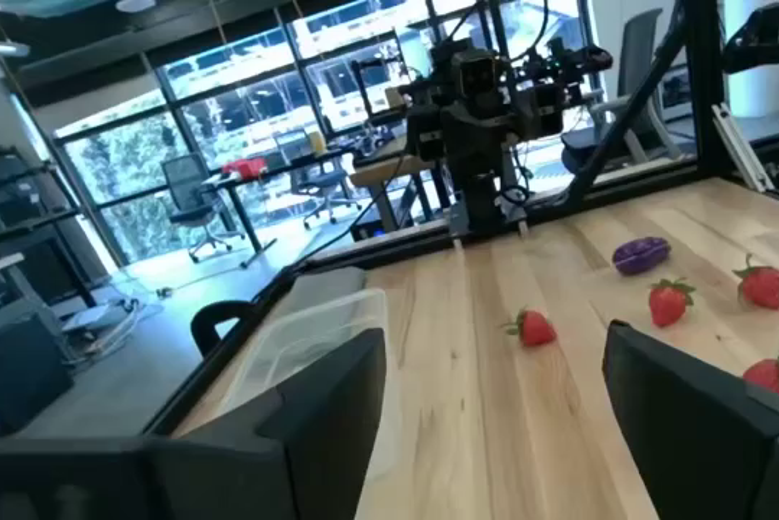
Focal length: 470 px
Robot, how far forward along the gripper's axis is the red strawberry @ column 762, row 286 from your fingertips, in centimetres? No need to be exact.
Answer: About 26 cm, forward only.
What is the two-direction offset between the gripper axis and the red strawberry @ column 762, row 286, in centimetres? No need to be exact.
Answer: You'd move 25 cm right and 9 cm down.
